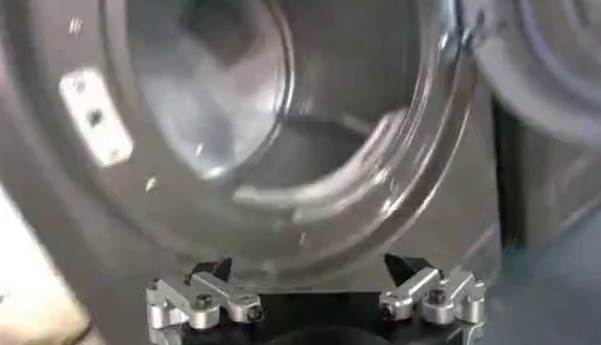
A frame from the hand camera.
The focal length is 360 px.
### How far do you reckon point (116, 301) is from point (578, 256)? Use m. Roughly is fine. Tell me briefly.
Estimated: 0.87 meters.

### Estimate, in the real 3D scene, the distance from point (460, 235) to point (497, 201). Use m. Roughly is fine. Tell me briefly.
They're about 0.13 meters apart.

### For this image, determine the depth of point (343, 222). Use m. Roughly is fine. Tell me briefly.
Depth: 0.52 meters.

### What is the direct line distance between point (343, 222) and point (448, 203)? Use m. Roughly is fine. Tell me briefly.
Straight line: 0.22 meters.

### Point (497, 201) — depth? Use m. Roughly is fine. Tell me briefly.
Its depth is about 0.71 meters.

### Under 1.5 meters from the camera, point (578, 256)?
yes

